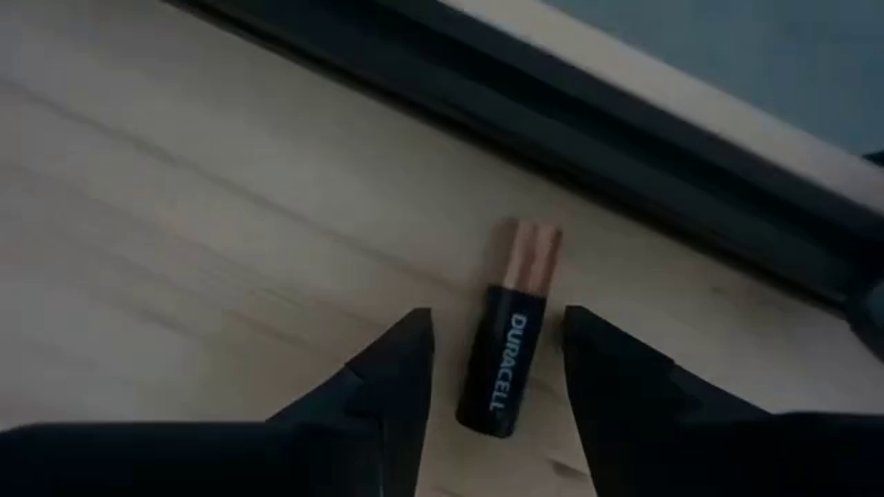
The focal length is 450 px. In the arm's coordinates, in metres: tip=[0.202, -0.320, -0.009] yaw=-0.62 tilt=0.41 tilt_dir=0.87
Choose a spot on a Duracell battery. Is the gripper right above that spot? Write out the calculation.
Duracell battery: at (504, 343)
Going straight down, the gripper lands at: (490, 327)
Gap right in the image ≈ 0.002 m
Gap up in the image ≈ -0.003 m
Image right, in the arm's axes = (cos(yaw), sin(yaw)) = (cos(-0.62), sin(-0.62)) = (0.814, -0.581)
Image up, in the arm's axes = (-sin(yaw), cos(yaw)) = (0.581, 0.814)
Move = gap right × image right + gap up × image up = 0.002 × (0.814, -0.581) + (-0.003) × (0.581, 0.814) = (0.000, -0.004) m
Goal = tip + move = (0.202, -0.320) + (0.000, -0.004) = (0.202, -0.324) m
Distance to move = √(0.000² + (-0.004)²) = 0.004 m
Lined up (within 0.02 m)? 0.004 < 0.02, so yes
